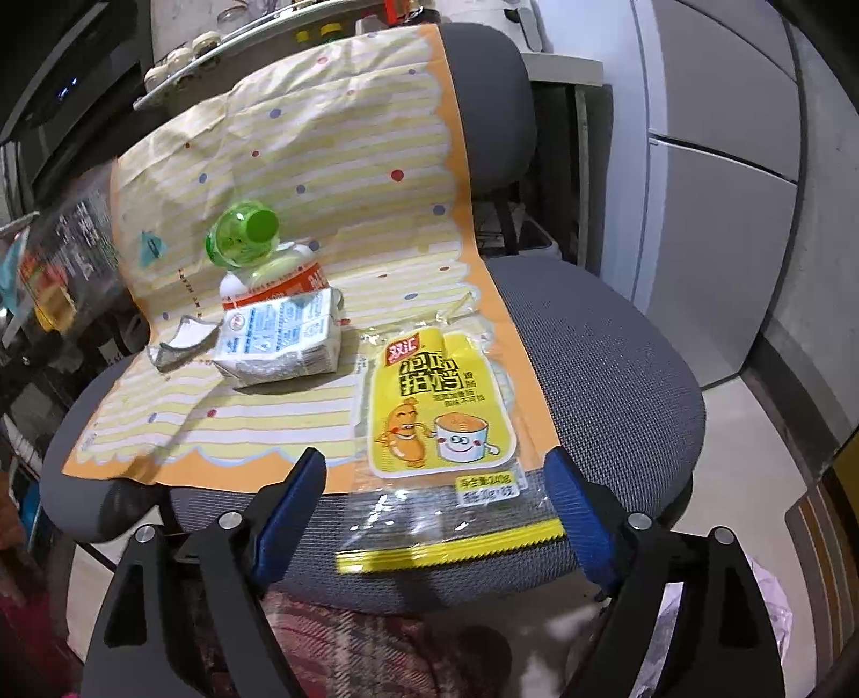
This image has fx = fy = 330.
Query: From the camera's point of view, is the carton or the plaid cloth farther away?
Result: The carton.
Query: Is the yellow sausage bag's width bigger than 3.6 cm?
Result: Yes.
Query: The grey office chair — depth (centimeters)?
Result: Around 20.5 cm.
